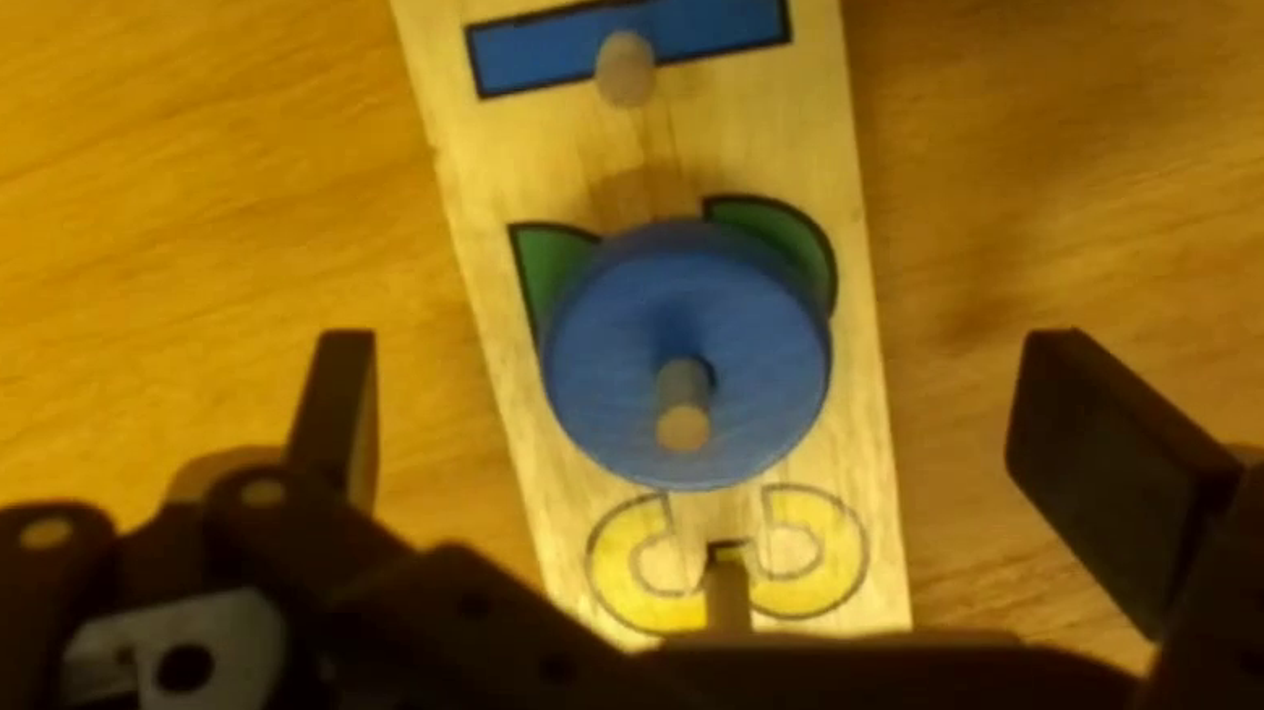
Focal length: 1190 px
the blue disc located at 686,290 breadth (centimetres):
3.9
